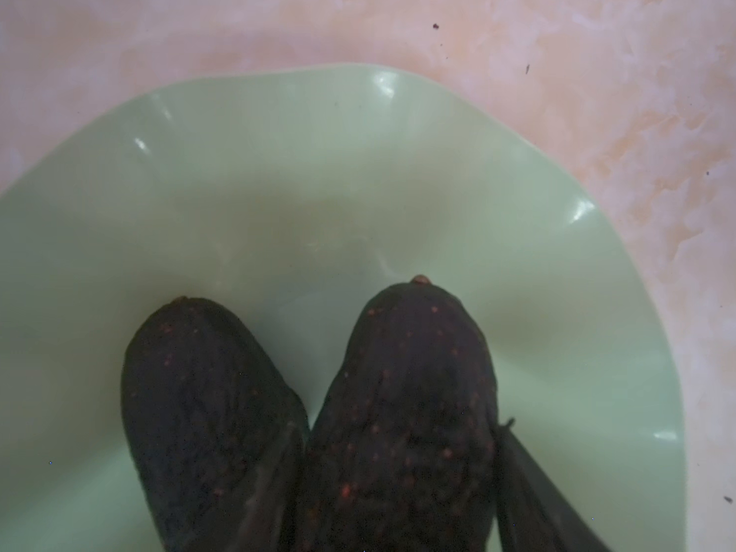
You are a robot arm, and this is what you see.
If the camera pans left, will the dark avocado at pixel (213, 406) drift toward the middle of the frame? Yes
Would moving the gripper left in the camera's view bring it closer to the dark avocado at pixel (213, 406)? Yes
